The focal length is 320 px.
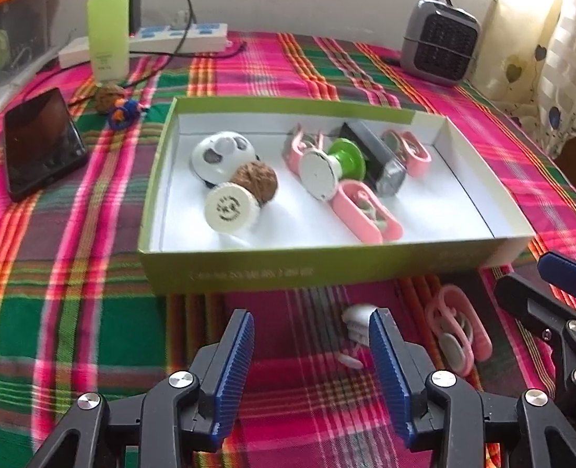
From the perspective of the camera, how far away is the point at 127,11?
25.4 centimetres

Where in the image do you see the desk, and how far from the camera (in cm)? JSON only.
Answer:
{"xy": [50, 299], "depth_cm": 14.1}

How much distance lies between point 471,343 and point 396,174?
0.391 feet

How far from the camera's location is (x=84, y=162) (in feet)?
0.68

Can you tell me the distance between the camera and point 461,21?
345mm

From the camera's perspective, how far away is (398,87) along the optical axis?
1.259 feet

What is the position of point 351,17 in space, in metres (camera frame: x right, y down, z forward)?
(0.120, -0.440, 0.537)

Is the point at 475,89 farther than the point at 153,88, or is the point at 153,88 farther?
the point at 475,89

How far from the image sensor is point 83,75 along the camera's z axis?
318 mm

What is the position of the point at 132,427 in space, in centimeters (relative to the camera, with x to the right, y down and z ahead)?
(-4.1, 4.9, 6.4)

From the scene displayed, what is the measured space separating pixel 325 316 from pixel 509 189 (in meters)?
0.24

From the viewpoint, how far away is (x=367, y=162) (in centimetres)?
21.8

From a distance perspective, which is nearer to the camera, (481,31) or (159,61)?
(159,61)

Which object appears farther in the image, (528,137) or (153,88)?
(528,137)

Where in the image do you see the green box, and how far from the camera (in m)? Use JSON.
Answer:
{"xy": [311, 270], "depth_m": 0.153}

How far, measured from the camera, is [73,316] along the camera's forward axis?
13.8 cm

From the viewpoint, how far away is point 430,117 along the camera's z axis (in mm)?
259

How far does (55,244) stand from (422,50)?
49.4cm

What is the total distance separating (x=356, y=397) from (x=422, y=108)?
33.2 centimetres
